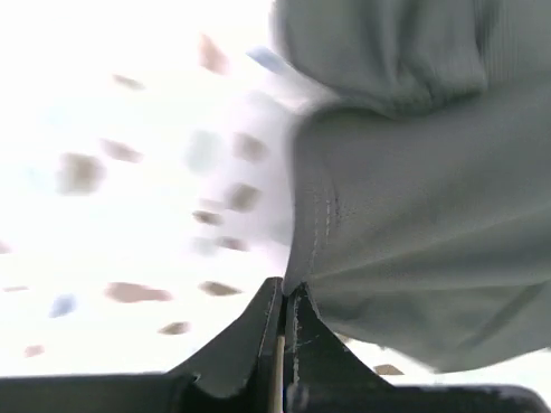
Under 42 cm from the camera, the spot at pixel x=442, y=158? Answer: yes
what is distance of the spot at pixel x=286, y=199 to the camera
Reply in plain English. Answer: About 19.9 cm from the camera.
Please estimate how far the spot at pixel x=233, y=259 lies from the spot at pixel x=202, y=202. Reply in plain English. Answer: The distance is about 3.1 cm.
closer one? the spot at pixel x=233, y=259 / the spot at pixel x=306, y=343
Reply in plain English. Answer: Should be the spot at pixel x=306, y=343.
